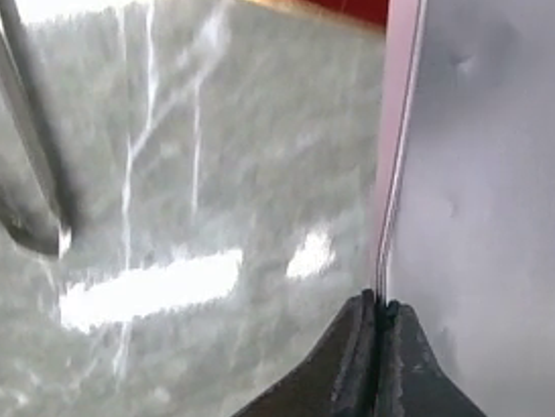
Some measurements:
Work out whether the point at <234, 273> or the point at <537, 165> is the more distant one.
The point at <234, 273>.
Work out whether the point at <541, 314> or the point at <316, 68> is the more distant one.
The point at <316, 68>.
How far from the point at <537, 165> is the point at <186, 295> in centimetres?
23.8 centimetres.
